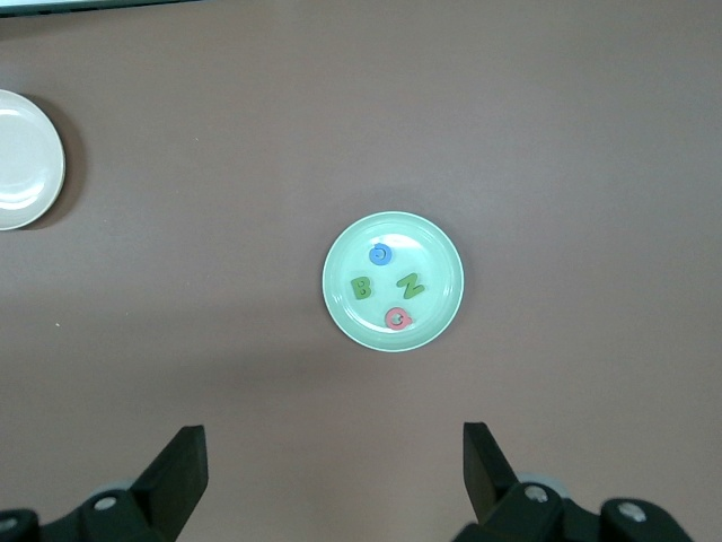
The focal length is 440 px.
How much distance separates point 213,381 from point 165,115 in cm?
39.8

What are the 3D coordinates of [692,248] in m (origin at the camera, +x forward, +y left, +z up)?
(0.618, -0.470, 0.034)

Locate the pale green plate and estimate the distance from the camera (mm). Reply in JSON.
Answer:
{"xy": [441, 302], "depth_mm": 625}

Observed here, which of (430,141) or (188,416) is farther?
(188,416)

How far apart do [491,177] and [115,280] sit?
0.57m

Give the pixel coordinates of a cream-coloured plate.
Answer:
(12, 158)

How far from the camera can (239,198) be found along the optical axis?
0.64 m

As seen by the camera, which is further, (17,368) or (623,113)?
(17,368)

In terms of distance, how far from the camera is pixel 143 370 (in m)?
0.66

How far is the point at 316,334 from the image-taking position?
64.8 cm

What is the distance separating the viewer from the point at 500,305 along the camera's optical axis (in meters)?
0.63

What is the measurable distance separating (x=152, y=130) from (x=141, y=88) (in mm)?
62

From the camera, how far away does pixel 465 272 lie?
2.075 ft

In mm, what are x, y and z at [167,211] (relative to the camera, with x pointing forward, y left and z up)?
(642, 290, 90)

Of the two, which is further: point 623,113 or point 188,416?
point 188,416

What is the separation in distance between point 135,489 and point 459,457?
24.21 inches

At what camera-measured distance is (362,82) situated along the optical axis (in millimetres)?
619

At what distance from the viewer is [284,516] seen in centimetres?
67.0

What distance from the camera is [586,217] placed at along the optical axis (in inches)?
24.43
